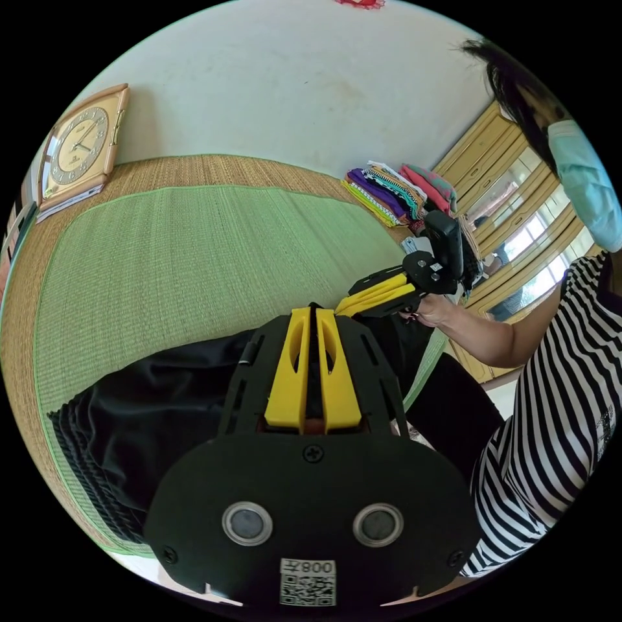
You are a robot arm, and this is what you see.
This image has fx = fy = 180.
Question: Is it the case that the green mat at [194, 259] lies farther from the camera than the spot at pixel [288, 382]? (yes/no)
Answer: yes

